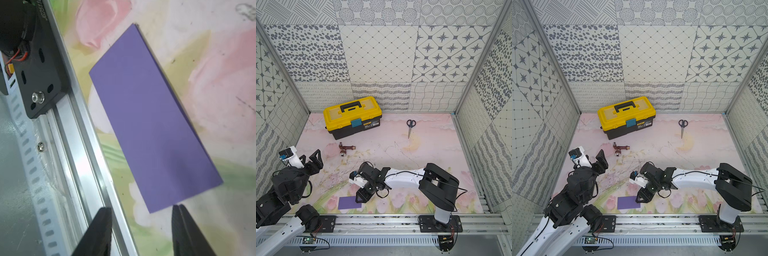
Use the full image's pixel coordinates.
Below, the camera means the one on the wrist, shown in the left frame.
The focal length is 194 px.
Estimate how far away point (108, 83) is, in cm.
16.3
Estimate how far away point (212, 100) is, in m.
0.118
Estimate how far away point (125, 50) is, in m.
0.152
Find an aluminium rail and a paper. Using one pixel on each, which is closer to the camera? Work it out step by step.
Aluminium rail: pixel (81, 146), depth ≈ 18.5 cm
Paper: pixel (153, 123), depth ≈ 14.1 cm
Comparison: 14.1 < 18.5
Closer: paper
